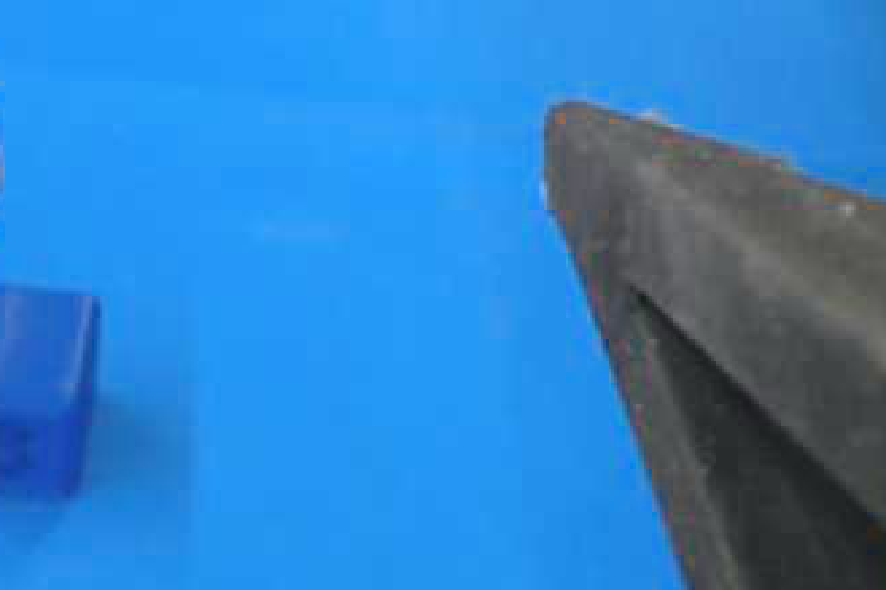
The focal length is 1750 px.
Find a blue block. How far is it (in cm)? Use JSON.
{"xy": [17, 381], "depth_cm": 43.3}
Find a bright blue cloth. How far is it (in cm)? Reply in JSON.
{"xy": [267, 103], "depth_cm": 60.6}
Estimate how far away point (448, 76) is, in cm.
63.0
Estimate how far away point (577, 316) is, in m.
0.546
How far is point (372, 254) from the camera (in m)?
0.556
